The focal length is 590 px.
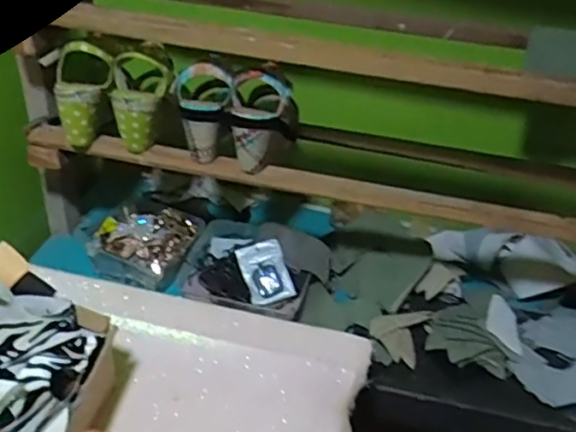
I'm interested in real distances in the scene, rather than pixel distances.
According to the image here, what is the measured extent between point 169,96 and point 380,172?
38.8cm

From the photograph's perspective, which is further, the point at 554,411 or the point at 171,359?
the point at 554,411

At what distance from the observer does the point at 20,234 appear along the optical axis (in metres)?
1.006

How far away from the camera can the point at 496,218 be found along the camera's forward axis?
2.680 feet

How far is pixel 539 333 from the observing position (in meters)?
0.936

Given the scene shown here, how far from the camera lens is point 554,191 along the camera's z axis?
0.932 meters

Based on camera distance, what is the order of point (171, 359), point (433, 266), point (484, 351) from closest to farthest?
point (171, 359) < point (484, 351) < point (433, 266)

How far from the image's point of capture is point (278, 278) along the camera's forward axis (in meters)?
0.922

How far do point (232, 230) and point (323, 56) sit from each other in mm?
370

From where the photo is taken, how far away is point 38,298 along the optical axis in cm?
62.2

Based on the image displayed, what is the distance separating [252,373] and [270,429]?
0.250 ft

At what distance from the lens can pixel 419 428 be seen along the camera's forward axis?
3.034ft

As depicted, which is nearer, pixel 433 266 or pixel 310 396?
pixel 310 396

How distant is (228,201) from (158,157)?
35.3cm

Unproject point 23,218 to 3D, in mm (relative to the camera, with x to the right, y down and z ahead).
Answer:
(-446, 4, 1003)

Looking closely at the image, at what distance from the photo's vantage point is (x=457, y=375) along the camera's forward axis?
890 millimetres

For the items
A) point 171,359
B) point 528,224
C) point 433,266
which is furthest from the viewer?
point 433,266

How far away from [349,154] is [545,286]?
16.12 inches

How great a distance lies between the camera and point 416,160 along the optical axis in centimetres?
96.4

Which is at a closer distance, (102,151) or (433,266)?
(102,151)

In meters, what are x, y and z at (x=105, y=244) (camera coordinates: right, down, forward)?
(-0.294, 0.046, 0.958)

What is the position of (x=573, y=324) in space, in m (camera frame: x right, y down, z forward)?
(0.471, 0.180, 0.982)

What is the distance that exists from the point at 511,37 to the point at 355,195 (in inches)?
11.51
